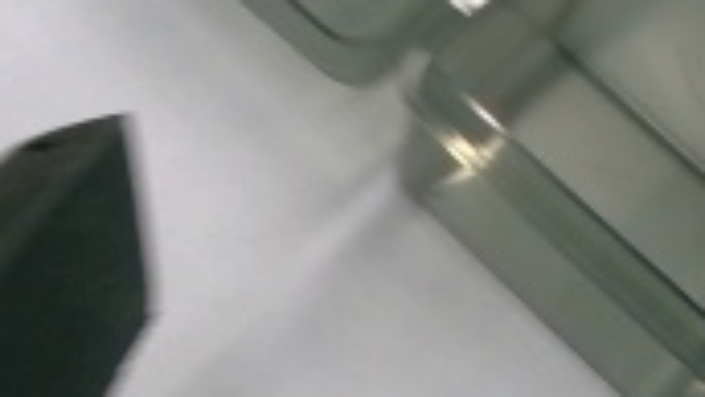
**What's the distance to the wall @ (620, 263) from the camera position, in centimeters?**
11.8 cm

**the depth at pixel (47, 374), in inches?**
3.2 in

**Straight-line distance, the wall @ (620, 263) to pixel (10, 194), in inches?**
3.0 in

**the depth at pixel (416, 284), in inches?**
6.1 in

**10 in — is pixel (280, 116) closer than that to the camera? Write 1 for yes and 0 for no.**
1

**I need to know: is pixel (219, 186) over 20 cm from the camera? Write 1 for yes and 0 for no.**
0

